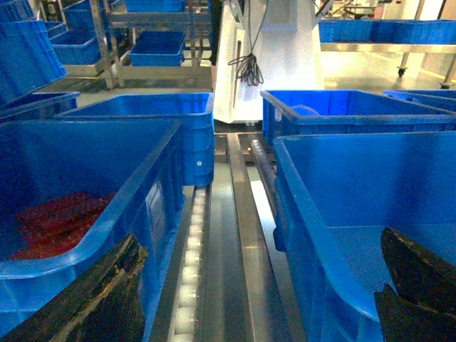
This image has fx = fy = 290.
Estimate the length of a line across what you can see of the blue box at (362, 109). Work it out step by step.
Actual size ~ 43.8 cm
Edge pixels: (263, 117), (426, 105)
Size in pixels = sqrt((426 - 263)**2 + (117 - 105)**2) = 163 px
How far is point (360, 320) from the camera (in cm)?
15.3
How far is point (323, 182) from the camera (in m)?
0.443
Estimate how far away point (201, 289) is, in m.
0.382
